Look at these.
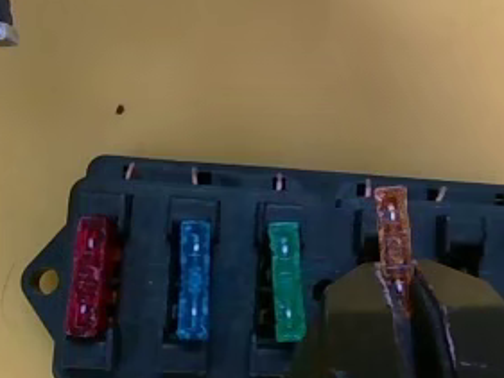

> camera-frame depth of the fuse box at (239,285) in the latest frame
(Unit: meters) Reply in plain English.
The image puts the fuse box at (239,285) in the latest frame at a depth of 0.123 m.
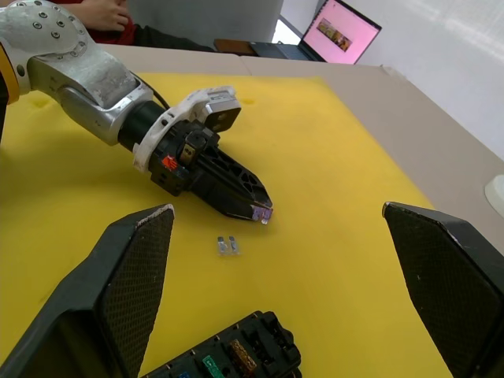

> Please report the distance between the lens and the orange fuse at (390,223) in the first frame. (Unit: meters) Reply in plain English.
Looking through the camera, the orange fuse at (390,223) in the first frame is about 0.111 m away.
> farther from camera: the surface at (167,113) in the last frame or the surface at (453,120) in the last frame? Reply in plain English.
Of the surface at (167,113) in the last frame and the surface at (453,120) in the last frame, the one with the larger depth is the surface at (453,120) in the last frame.
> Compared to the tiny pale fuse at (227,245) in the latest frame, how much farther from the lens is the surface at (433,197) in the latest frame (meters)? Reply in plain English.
Relative to the tiny pale fuse at (227,245) in the latest frame, the surface at (433,197) in the latest frame is further back by 0.138 m.
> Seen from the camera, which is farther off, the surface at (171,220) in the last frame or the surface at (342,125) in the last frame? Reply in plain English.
Comparing how far the surface at (171,220) in the last frame and the surface at (342,125) in the last frame are from the camera, the farther is the surface at (342,125) in the last frame.
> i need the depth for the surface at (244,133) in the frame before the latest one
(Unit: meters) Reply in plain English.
The z-distance from the camera to the surface at (244,133) in the frame before the latest one is 0.153 m.
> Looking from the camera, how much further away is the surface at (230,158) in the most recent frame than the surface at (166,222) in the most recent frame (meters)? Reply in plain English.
The distance from the camera to the surface at (230,158) in the most recent frame exceeds that to the surface at (166,222) in the most recent frame by 0.173 m.
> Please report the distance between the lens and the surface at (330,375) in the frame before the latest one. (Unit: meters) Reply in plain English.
The distance between the lens and the surface at (330,375) in the frame before the latest one is 0.067 m.
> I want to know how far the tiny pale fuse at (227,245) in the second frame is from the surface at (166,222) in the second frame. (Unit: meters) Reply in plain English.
The actual distance between the tiny pale fuse at (227,245) in the second frame and the surface at (166,222) in the second frame is close to 0.172 m.
